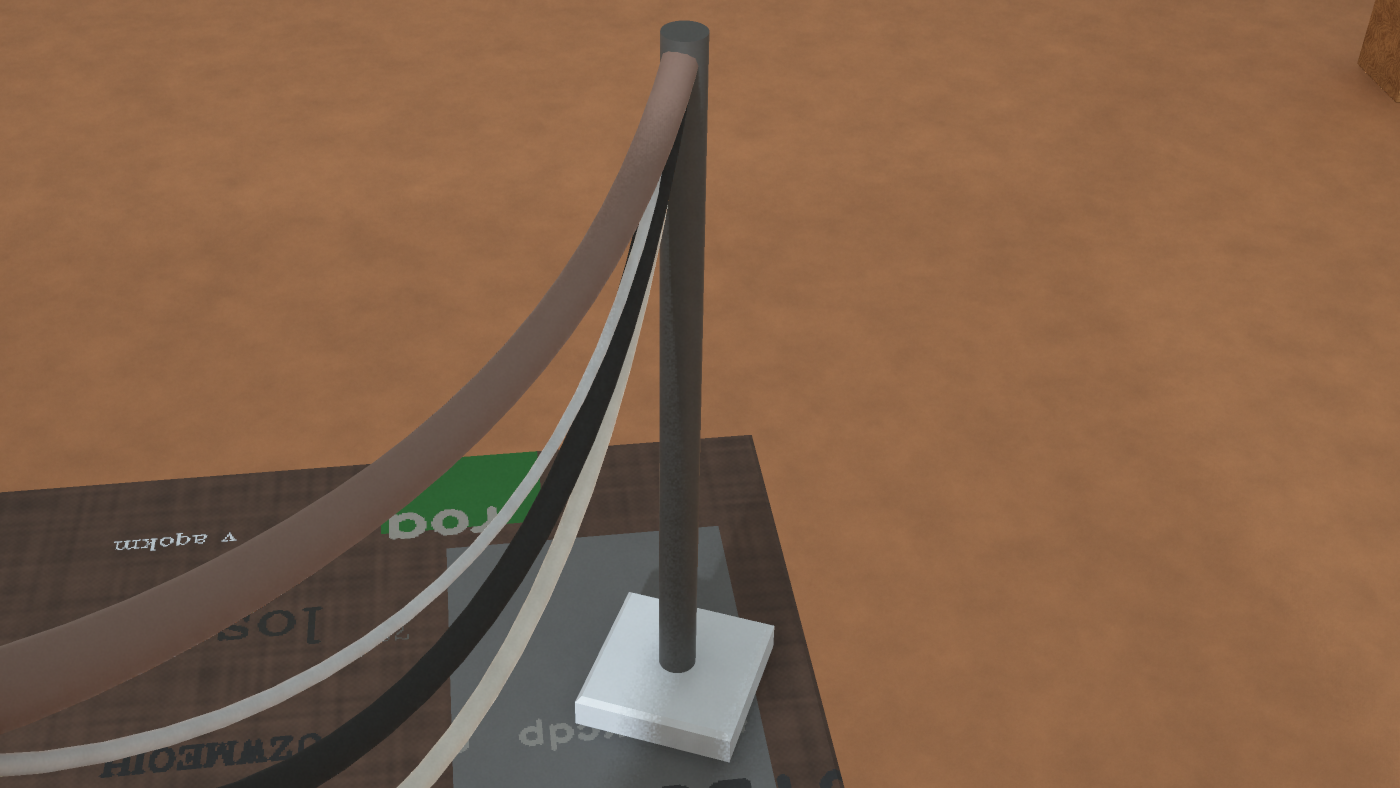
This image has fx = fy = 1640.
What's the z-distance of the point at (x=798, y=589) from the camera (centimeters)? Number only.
153
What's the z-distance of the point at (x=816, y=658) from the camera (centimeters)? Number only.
146
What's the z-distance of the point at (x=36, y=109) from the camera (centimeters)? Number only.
224
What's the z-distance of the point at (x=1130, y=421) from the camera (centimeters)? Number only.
174
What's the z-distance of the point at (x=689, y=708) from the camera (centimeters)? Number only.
58
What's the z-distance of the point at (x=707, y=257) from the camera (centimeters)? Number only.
198
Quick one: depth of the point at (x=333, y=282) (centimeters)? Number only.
192
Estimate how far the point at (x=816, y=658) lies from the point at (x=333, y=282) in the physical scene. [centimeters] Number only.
79
